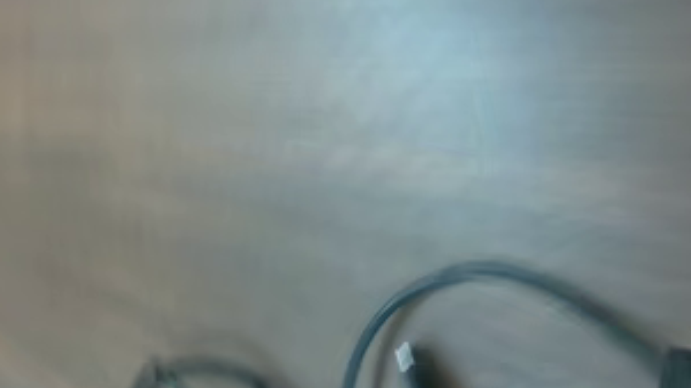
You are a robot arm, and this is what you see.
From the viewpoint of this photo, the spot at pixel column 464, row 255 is 22.0 centimetres away.
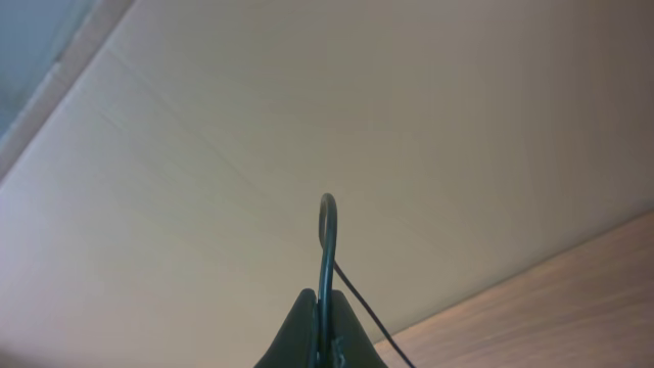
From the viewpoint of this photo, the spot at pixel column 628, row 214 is 54.9 centimetres away.
